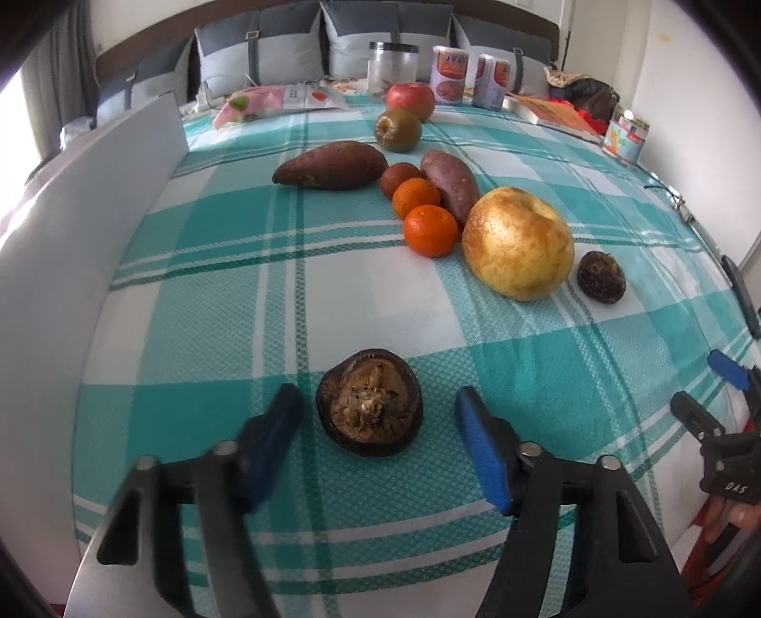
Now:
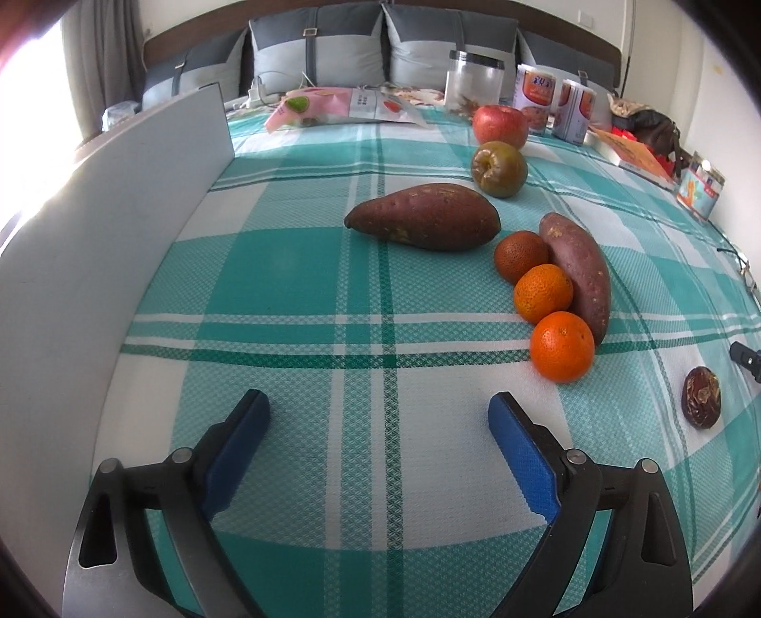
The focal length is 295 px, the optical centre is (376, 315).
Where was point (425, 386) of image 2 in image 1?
[324, 265]
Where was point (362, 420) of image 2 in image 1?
[280, 289]
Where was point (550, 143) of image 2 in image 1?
[466, 111]
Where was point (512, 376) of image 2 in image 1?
[392, 255]
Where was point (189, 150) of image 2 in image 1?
[154, 146]
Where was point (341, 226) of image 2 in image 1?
[271, 183]
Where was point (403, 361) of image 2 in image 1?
[309, 253]
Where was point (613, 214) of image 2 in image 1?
[514, 156]
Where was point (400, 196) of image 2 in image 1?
[308, 153]
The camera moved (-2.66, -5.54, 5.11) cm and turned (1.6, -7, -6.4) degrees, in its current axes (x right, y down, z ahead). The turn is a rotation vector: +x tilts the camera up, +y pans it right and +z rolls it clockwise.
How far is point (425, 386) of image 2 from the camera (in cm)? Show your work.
Match in image 1: (324, 265)
Lens distortion: small
Without the rotation = (324, 265) rotated by (-1.6, 7, 6.4) degrees = (366, 271)
Parallax in y = 271 - 386 = -115 px
Pixels from centre = 271 - 315 = -44 px
Depth = (focal length · move down - pixels from centre · move ahead) / parallax = (295 · (-5.54) - (-44) · 5.11) / (-115) = (-1634.3 - (-224.84)) / (-115) = -1409.46 / (-115) = 12.3 cm
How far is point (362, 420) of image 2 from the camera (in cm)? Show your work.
Match in image 1: (280, 289)
Lens distortion: small
Without the rotation = (280, 289) rotated by (-1.6, 7, 6.4) degrees = (322, 290)
Parallax in y = 290 - 420 = -130 px
Pixels from centre = 290 - 315 = -25 px
Depth = (focal length · move down - pixels from centre · move ahead) / parallax = (295 · (-5.54) - (-25) · 5.11) / (-130) = (-1634.3 - (-127.75)) / (-130) = -1506.55 / (-130) = 11.6 cm
